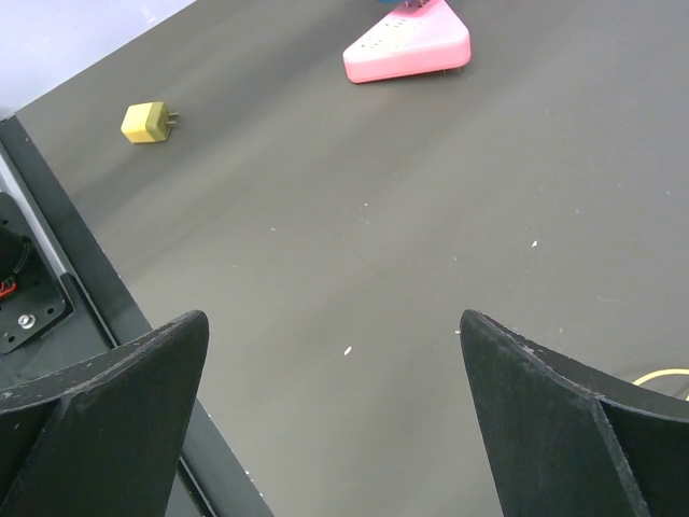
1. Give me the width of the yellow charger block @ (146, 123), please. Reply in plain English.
A grasp on the yellow charger block @ (146, 123) requires a jaw opening of about 2.0 in.
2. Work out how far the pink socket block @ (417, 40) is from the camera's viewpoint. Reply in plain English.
In camera coordinates, the pink socket block @ (417, 40) has a depth of 17.4 in.
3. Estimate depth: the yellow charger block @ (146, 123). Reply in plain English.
The distance between the lens and the yellow charger block @ (146, 123) is 18.3 in.
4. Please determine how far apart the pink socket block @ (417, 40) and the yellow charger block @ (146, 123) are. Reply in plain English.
A straight line from the pink socket block @ (417, 40) to the yellow charger block @ (146, 123) would be 12.1 in long.
